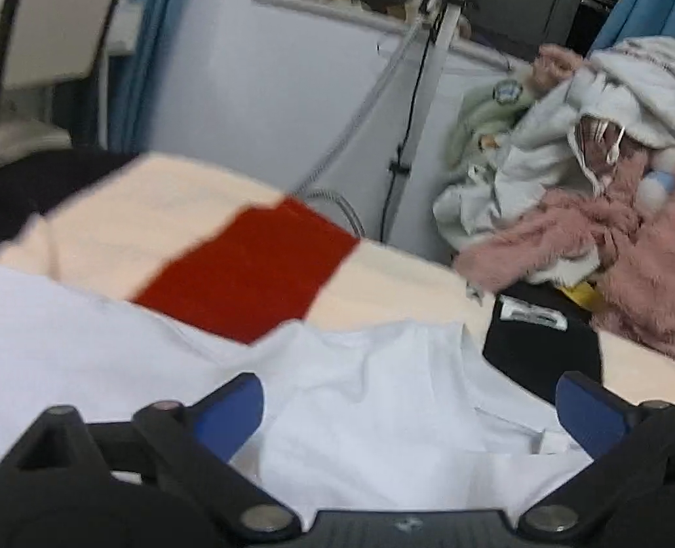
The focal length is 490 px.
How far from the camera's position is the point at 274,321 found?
284 mm

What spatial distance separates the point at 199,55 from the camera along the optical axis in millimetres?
1476

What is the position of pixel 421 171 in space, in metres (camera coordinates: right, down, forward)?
(0.222, -0.276, 1.281)

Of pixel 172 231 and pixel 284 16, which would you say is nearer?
pixel 172 231

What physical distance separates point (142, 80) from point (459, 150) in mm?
1065

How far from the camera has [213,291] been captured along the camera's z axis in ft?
0.93

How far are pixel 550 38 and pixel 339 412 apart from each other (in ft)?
4.67

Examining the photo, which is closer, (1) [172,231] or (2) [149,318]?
(2) [149,318]

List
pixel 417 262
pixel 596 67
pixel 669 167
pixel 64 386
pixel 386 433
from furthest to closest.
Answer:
pixel 596 67 → pixel 669 167 → pixel 417 262 → pixel 386 433 → pixel 64 386

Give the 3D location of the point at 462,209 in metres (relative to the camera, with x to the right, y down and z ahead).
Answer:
(0.256, -0.132, 0.971)

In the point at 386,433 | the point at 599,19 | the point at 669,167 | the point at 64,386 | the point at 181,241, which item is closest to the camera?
the point at 64,386

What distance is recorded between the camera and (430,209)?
1287mm

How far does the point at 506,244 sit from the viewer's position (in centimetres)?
87.7

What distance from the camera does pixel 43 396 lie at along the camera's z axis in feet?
0.59

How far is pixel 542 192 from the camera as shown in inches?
34.93

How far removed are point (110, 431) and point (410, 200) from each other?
4.183ft

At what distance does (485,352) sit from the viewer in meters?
0.31

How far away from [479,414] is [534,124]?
817 millimetres

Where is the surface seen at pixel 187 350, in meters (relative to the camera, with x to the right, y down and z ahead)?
(-0.071, 0.036, 0.220)

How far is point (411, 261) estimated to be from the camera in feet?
1.20

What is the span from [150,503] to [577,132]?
3.044 feet

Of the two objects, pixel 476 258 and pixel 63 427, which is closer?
pixel 63 427

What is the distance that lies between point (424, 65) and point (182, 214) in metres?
0.86
